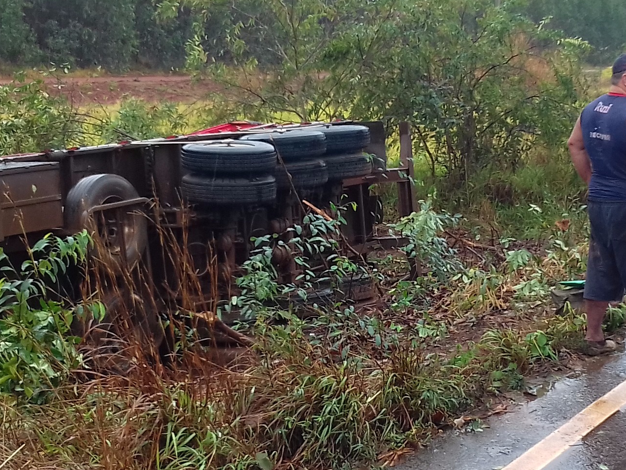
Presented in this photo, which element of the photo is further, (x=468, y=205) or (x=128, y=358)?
(x=468, y=205)

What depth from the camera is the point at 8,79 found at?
40.1 m

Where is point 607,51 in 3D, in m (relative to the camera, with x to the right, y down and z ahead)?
(17.43, -10.83, 62.31)

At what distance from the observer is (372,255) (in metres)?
9.27

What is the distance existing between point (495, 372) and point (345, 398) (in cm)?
130

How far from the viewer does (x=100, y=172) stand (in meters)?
7.61

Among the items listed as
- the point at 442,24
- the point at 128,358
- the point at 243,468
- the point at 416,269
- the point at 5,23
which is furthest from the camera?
the point at 5,23

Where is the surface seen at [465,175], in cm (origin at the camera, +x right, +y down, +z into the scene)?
(184, -72, 1278)

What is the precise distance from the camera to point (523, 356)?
6.17 meters

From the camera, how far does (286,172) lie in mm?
8070

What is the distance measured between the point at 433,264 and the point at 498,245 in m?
2.43

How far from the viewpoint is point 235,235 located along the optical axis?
782 centimetres

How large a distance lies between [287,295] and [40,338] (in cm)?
192

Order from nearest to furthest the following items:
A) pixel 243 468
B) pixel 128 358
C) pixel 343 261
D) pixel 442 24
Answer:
pixel 243 468 < pixel 128 358 < pixel 343 261 < pixel 442 24

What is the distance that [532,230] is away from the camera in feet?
35.5

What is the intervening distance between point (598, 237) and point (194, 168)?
9.68 ft

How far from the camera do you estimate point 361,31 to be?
39.7ft

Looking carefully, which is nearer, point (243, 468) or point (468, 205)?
point (243, 468)

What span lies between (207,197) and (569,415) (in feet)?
10.7

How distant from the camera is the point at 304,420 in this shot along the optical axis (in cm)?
484

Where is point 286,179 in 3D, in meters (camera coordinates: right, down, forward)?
(-0.20, -0.43, 8.20)

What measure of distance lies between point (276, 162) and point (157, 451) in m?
3.84

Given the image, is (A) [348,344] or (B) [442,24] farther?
(B) [442,24]
